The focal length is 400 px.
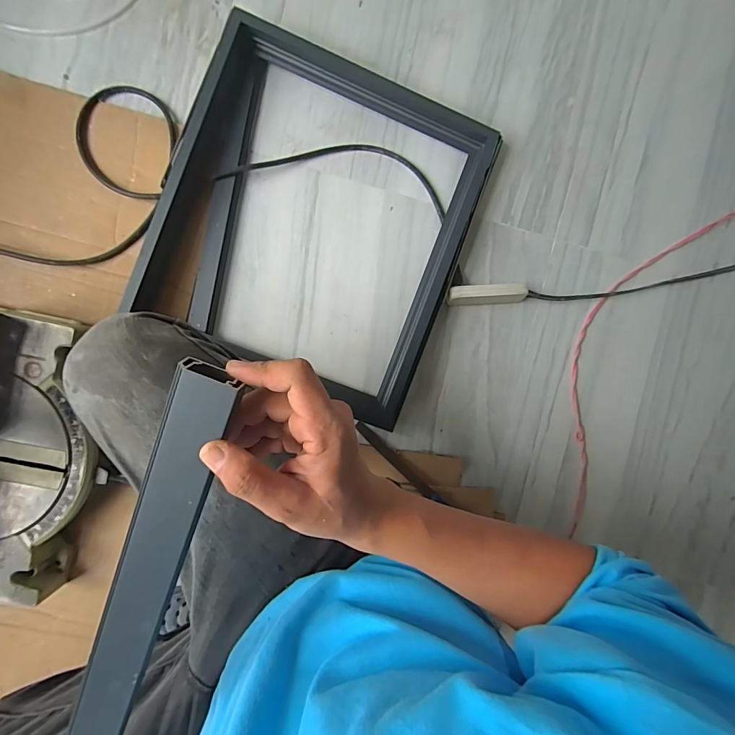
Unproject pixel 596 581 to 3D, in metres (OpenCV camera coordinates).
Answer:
(0.164, 0.153, 0.289)

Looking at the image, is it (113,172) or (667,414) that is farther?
(667,414)

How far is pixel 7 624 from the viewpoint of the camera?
71.8 cm

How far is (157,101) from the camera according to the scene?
70.8cm

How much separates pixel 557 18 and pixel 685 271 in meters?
0.55

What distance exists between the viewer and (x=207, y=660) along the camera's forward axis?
380 mm

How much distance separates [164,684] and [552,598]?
1.255 ft

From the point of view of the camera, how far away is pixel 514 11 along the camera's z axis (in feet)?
2.50

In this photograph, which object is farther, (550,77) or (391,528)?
(550,77)

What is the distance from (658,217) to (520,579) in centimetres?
83.2

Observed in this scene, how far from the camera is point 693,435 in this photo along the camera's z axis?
816 millimetres

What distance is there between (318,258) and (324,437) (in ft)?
1.87

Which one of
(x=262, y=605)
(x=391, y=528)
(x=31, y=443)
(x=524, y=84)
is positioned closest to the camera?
(x=391, y=528)

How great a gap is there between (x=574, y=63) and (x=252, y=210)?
0.68 metres

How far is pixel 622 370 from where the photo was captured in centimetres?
80.9

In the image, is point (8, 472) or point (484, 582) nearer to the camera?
point (484, 582)

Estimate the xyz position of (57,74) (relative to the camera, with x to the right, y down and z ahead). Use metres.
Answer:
(-0.525, -0.497, 0.683)

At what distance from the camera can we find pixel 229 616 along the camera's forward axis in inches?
14.87

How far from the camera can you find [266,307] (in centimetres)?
74.2

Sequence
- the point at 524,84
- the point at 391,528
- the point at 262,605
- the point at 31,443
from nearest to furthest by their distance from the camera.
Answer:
the point at 391,528 < the point at 262,605 < the point at 31,443 < the point at 524,84

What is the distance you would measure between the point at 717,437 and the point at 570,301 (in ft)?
1.39

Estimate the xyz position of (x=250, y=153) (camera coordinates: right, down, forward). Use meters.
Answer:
(-0.208, -0.380, 0.717)

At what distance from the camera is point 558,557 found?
0.30 m
